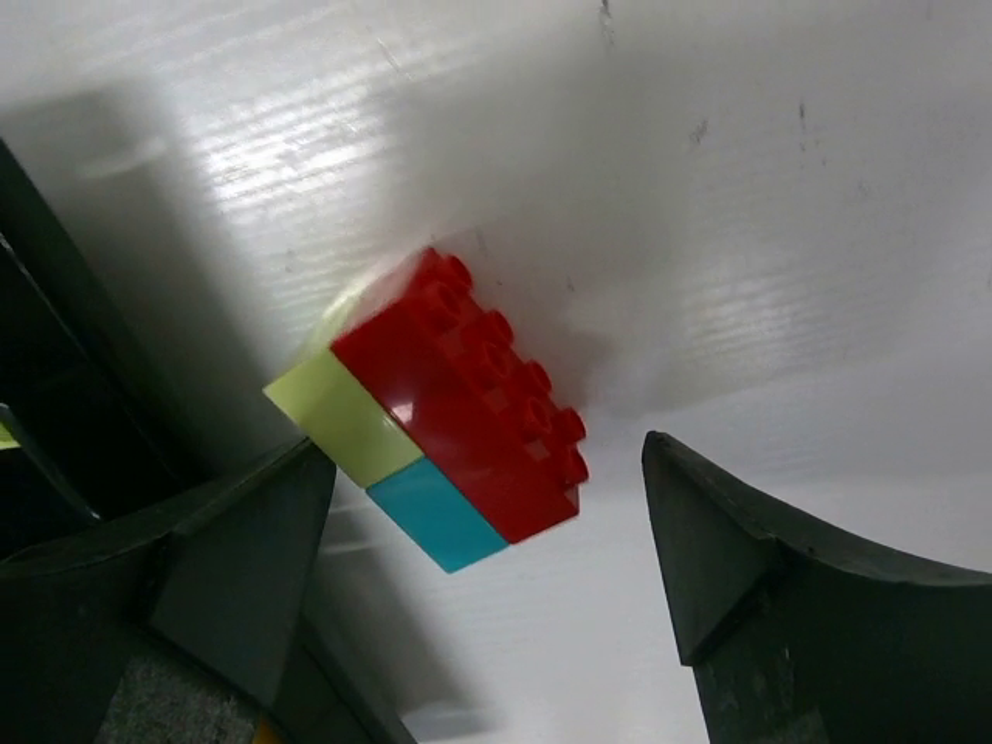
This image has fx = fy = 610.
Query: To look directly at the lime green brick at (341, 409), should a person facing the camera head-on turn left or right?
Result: Right
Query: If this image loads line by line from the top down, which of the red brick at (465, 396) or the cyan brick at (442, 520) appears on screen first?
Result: The red brick
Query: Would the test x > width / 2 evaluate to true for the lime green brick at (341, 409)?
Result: No
